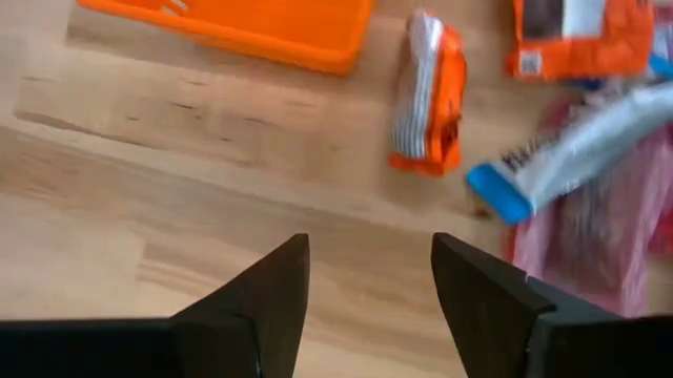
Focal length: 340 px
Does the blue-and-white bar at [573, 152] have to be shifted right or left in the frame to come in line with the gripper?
Left.
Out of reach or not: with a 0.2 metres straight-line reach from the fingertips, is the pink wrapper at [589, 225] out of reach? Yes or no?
No.
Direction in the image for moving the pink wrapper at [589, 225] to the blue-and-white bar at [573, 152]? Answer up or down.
Up.
